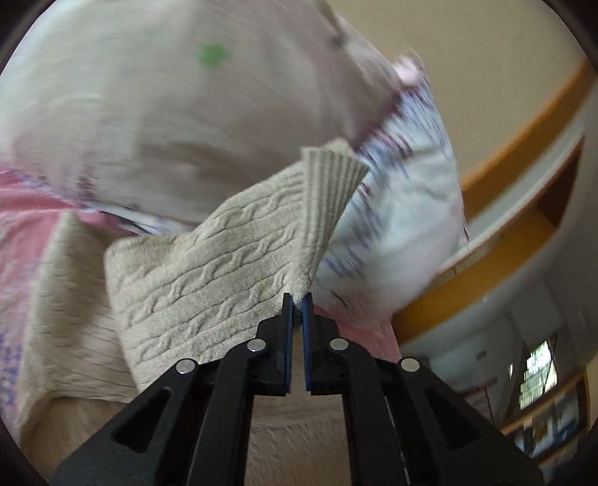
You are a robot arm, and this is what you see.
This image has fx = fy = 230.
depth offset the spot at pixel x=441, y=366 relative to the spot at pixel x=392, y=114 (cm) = 294.9
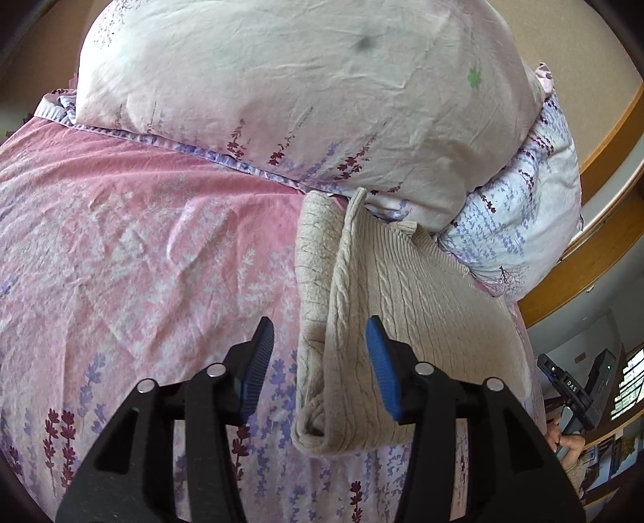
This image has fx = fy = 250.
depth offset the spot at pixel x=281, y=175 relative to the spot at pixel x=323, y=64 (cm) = 9.8
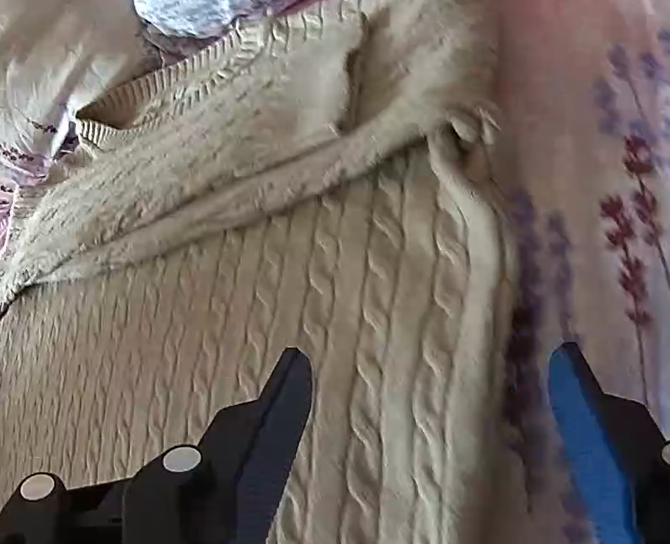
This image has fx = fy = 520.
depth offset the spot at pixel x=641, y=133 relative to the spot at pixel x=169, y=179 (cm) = -12.8
